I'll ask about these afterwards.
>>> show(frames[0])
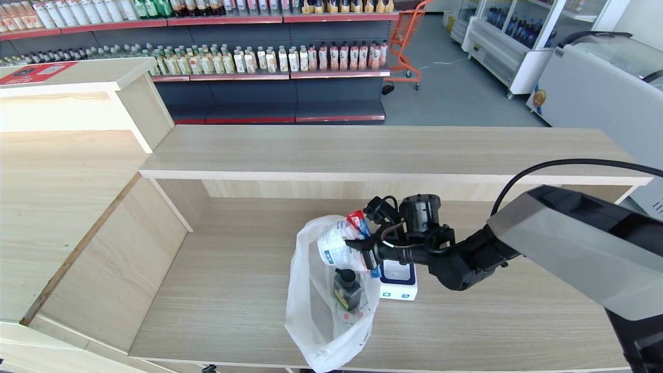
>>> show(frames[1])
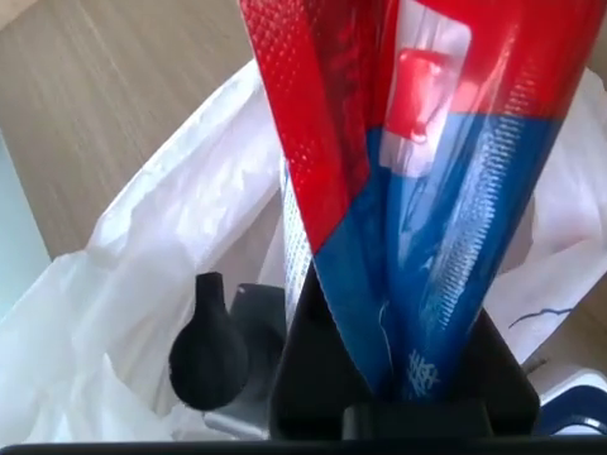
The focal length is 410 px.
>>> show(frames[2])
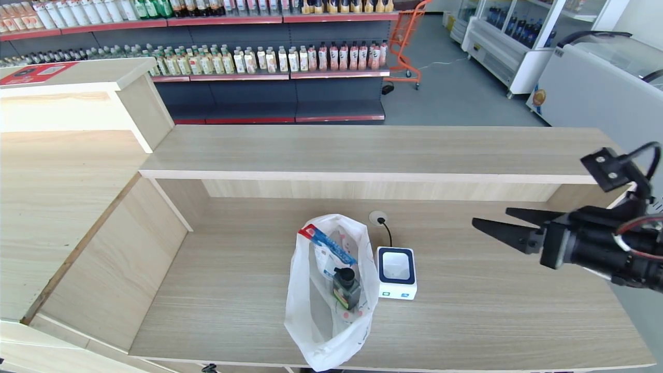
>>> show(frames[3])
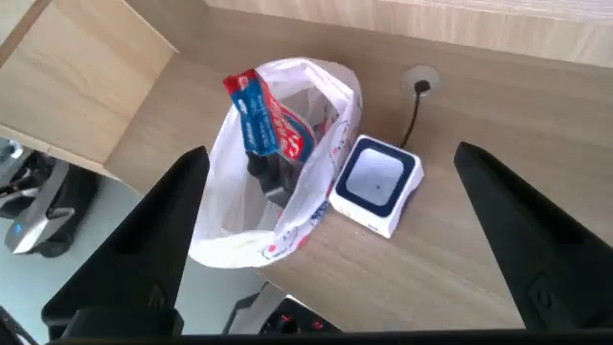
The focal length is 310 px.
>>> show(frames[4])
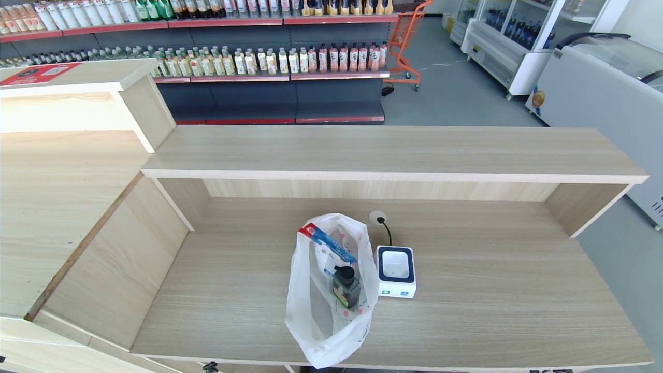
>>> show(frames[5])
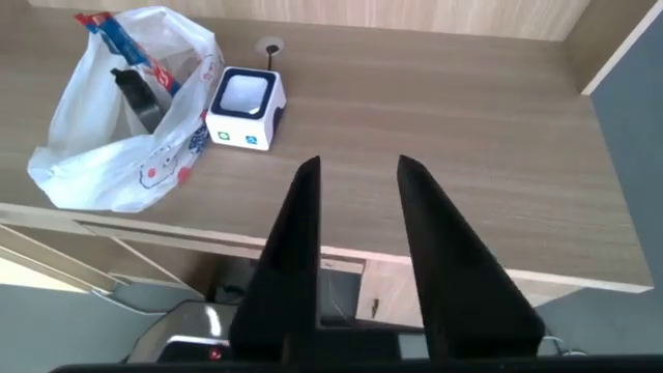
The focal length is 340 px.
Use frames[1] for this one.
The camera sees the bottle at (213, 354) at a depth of 12.6 cm.
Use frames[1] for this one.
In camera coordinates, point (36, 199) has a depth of 35.3 cm.
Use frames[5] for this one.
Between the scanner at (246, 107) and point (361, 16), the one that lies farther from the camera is point (361, 16).
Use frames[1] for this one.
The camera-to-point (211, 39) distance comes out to 35.3 cm.
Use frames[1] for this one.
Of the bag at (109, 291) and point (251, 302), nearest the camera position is point (251, 302).
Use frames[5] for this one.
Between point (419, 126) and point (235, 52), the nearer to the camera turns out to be point (419, 126).
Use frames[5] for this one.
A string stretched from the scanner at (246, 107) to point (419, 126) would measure 27.3 cm.
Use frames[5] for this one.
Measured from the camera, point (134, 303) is 109.4 cm away.
